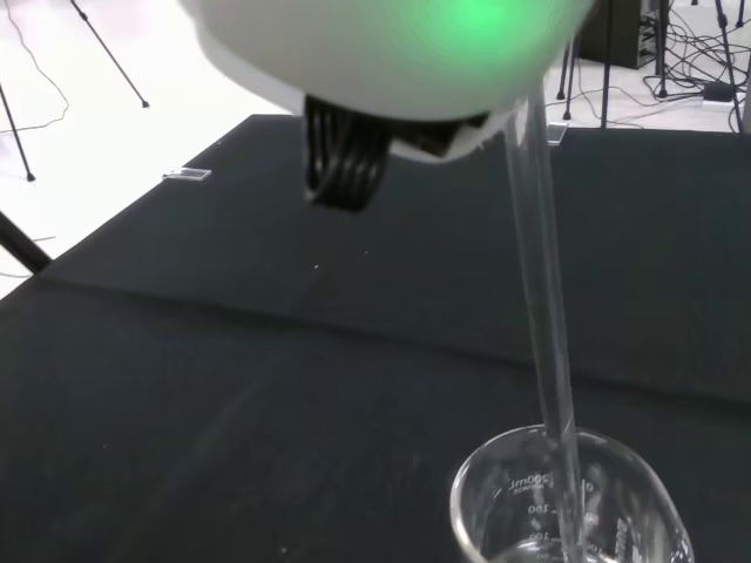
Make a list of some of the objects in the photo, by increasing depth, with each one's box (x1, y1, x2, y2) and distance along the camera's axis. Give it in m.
1. clear glass beaker: [451, 426, 694, 563], 0.262 m
2. black tripod: [0, 212, 52, 273], 0.600 m
3. white power strip: [702, 101, 745, 114], 2.440 m
4. black cable: [643, 9, 751, 102], 2.824 m

